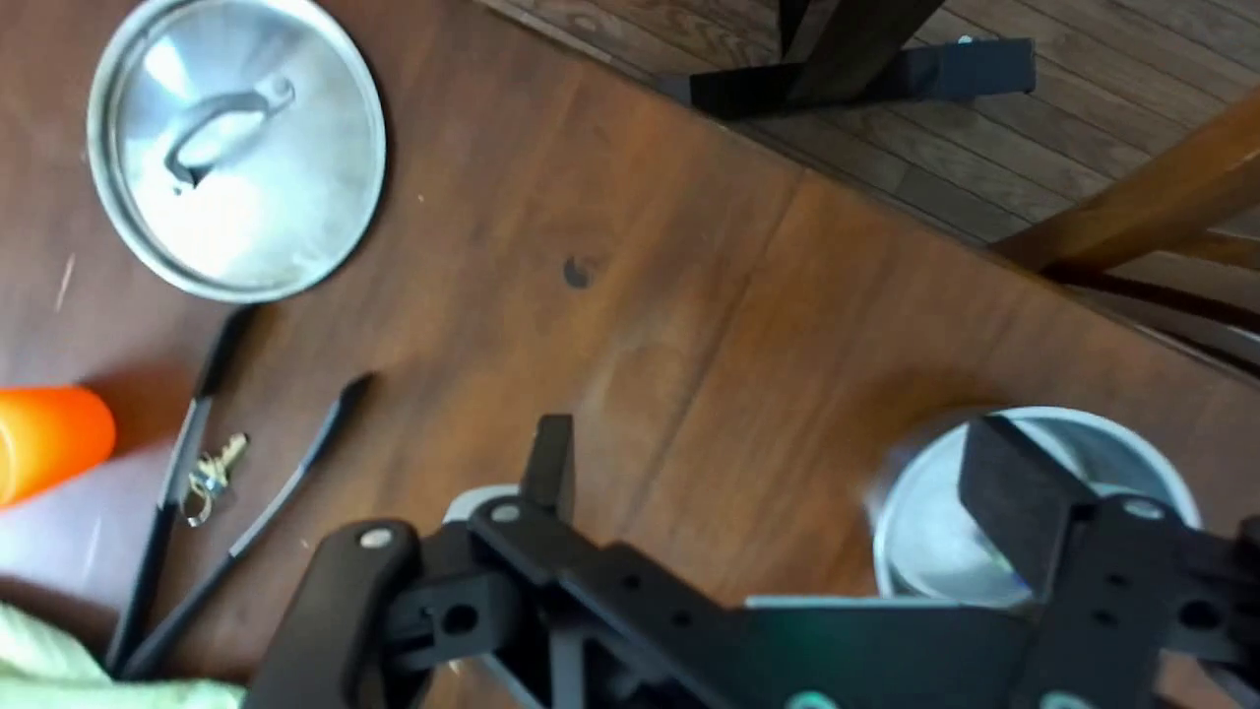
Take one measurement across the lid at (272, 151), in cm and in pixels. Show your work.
Actual size ≈ 19.5 cm
Edges: (87, 151), (387, 151)
Apparent size = 387 − 87 = 300 px
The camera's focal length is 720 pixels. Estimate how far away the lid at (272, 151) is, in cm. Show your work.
Depth = focal length × actual size ÷ apparent size = 720 × 19.5 ÷ 300 = 46.8 cm
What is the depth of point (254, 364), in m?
0.472
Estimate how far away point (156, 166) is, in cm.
45.9
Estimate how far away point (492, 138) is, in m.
0.444
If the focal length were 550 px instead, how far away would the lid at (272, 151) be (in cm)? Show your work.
Depth = focal length × actual size ÷ apparent size = 550 × 19.5 ÷ 300 = 35.8 cm
